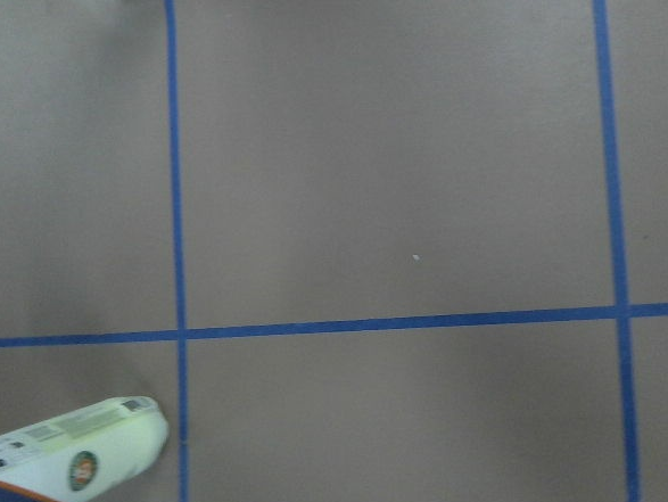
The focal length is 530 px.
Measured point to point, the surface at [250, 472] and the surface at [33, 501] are 18.8 cm apart.
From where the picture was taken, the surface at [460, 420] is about 44.5 cm away.
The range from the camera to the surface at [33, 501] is 36.1 cm.
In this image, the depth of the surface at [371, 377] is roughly 46.7 cm.
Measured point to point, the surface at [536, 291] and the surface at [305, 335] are 20.6 cm apart.
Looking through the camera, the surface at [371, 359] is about 46.8 cm away.
